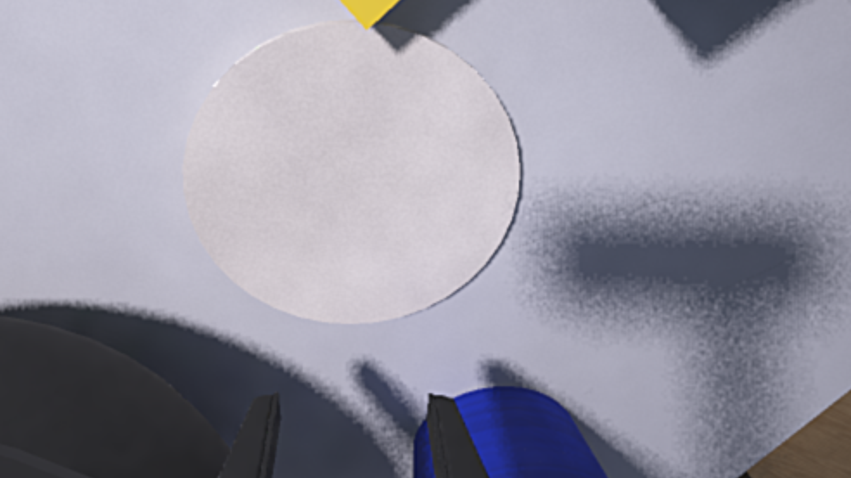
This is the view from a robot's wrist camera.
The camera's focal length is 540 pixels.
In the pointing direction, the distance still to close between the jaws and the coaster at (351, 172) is 0.034m.
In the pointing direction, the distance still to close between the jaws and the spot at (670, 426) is 0.041m.
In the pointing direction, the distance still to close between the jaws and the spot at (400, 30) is 0.033m.
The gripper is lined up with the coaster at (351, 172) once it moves 0.000m to the left and 0.045m up.
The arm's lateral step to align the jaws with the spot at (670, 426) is 0.110m to the right.
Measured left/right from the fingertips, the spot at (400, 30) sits 0.010m to the right.
